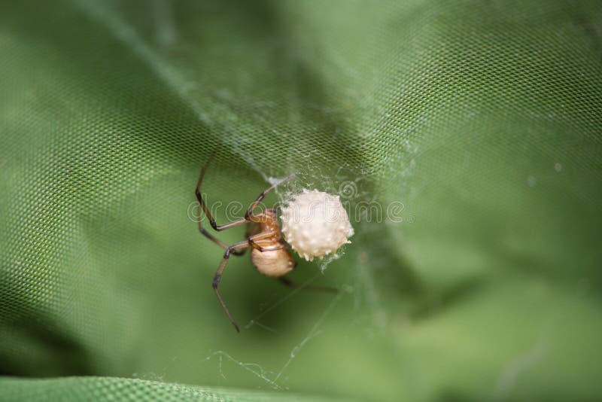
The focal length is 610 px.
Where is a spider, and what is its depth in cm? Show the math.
Location: (255, 239)
Edges: (202, 167), (294, 287)
Size in pixels = sqrt((294 - 202)**2 + (287 - 167)**2) = 151 px
True size ~ 2.2 cm
Depth = focal length * true size / size in pixels = 610 * 2.2 / 151 = 8.9 cm
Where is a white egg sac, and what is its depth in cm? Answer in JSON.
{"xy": [315, 224], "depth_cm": 7.8}
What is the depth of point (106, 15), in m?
0.097
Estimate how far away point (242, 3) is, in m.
0.105
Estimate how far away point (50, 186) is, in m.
0.082
